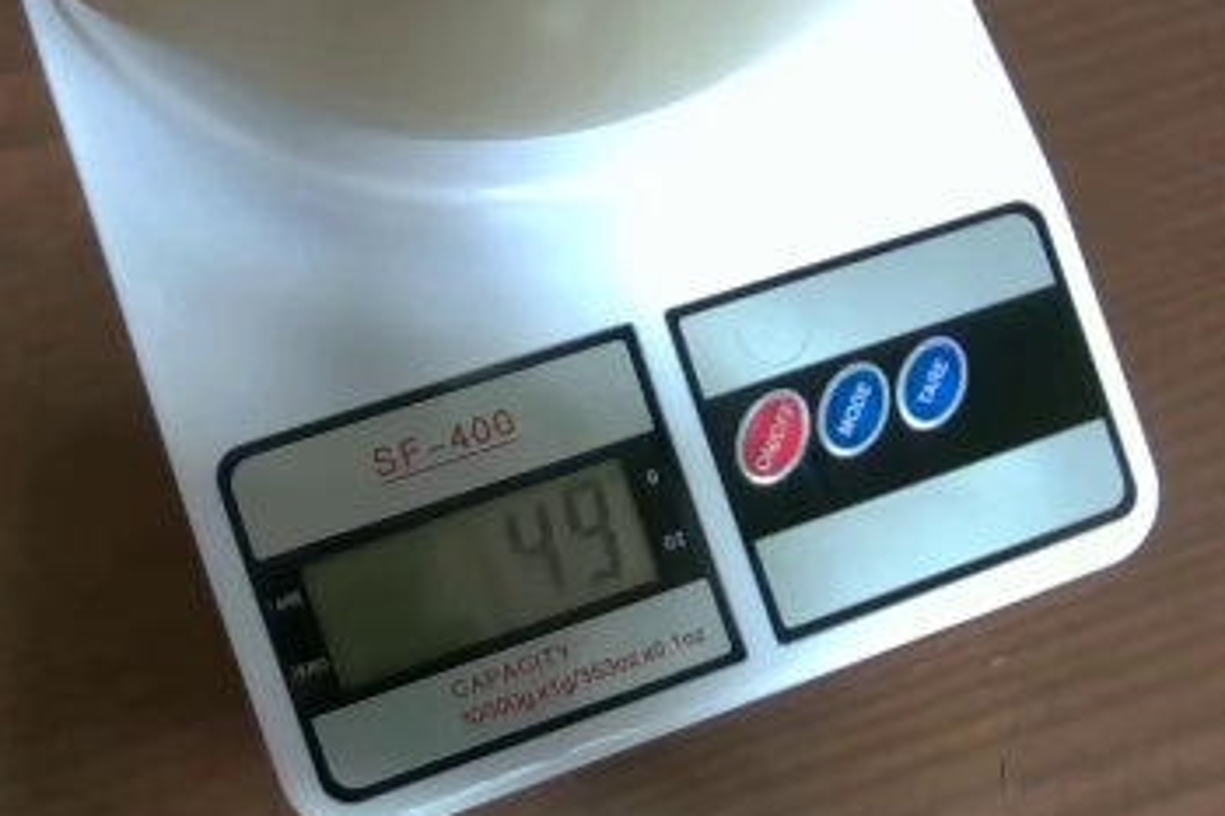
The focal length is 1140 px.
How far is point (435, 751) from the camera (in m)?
0.170
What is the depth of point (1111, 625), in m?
0.198
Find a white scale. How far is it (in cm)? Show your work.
Pixel: (642, 393)
Edge pixels: (156, 412), (1023, 114)
Size in pixels = √((1023 - 156)² + (412 - 114)²) = 917 px
Real size ≈ 14.7 cm
Distance from the camera = focal length × real size / size in pixels = 1140 × 14.7 / 917 = 18.3 cm
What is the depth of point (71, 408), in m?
0.188
